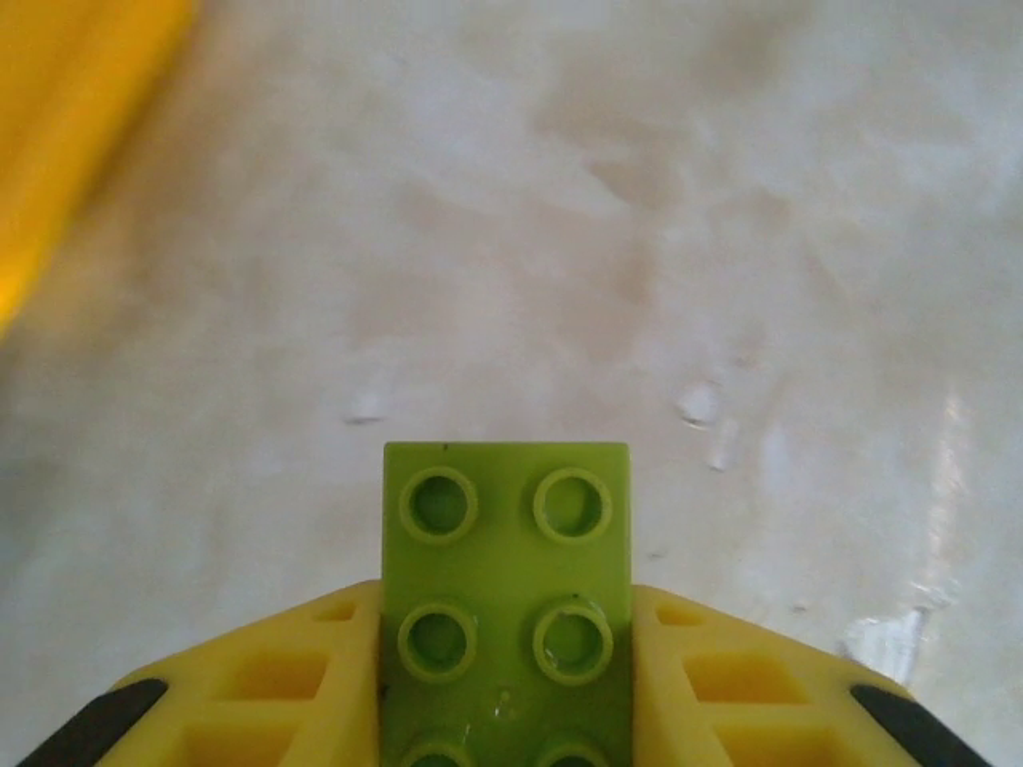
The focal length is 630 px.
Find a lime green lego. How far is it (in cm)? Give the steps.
Position in the image: (507, 577)
Endpoints: (382, 604), (632, 604)
Size in the image = 632 − 382 = 250 px
Real size ≈ 3.2 cm
Depth = focal length × real size ÷ size in the image = 630 × 3.2 ÷ 250 = 8.1 cm
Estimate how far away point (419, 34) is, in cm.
16.0
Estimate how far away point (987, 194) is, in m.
0.131
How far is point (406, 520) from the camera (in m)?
0.078
